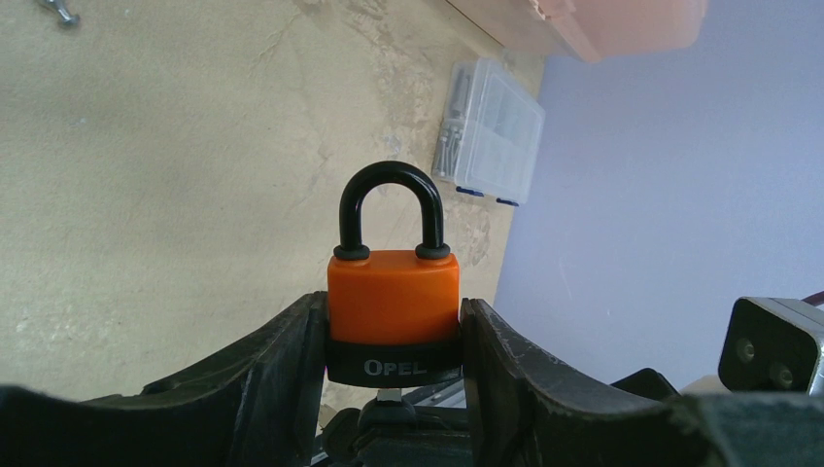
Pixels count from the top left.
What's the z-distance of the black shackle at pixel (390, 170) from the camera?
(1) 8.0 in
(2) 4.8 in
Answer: (2) 4.8 in
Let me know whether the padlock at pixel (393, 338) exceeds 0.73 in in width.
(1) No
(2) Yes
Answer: (2) Yes
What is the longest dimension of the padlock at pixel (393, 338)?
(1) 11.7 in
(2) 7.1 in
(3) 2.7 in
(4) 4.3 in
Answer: (3) 2.7 in
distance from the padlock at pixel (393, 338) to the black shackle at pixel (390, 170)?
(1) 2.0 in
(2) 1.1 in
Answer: (1) 2.0 in
